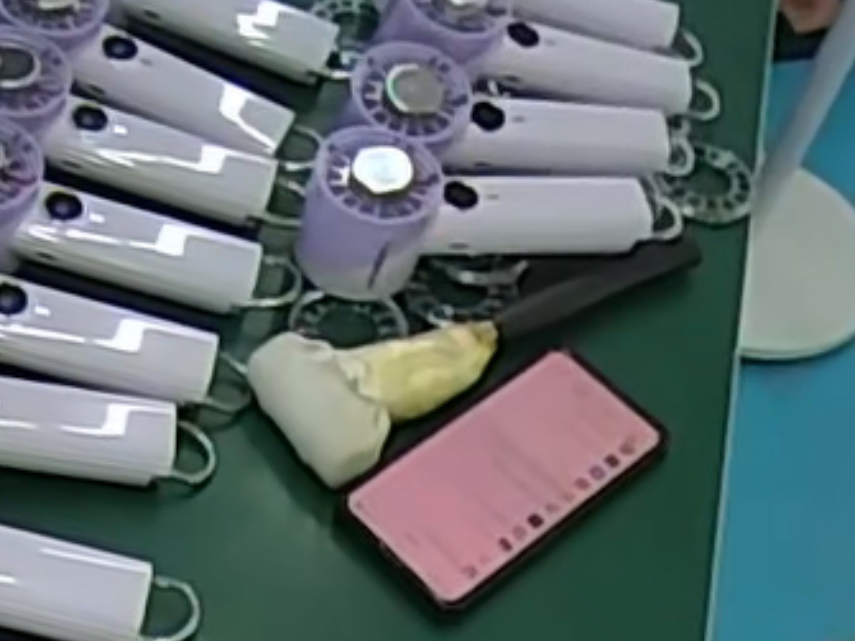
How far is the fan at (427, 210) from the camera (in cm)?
75.7
